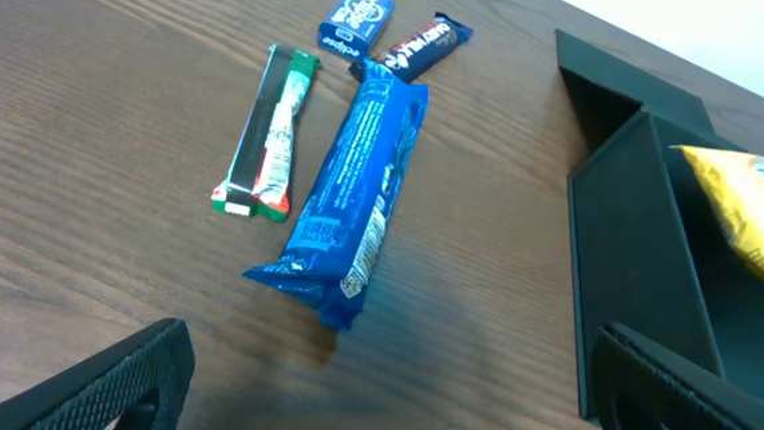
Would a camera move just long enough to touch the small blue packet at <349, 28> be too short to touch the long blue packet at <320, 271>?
No
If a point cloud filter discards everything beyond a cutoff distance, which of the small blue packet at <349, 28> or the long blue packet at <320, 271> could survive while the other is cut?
The long blue packet
